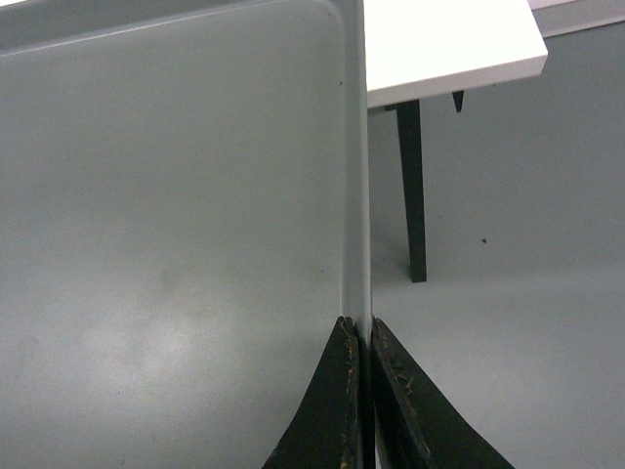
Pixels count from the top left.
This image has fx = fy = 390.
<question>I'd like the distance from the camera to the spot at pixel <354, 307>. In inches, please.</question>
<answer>4.0</answer>
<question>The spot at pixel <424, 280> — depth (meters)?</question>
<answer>0.938</answer>
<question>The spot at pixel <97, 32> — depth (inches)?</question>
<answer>7.8</answer>
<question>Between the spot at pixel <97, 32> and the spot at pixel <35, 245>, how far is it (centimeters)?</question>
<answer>12.2</answer>
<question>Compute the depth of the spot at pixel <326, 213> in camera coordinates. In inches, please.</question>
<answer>4.8</answer>
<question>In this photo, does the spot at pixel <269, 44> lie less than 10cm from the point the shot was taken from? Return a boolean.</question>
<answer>false</answer>
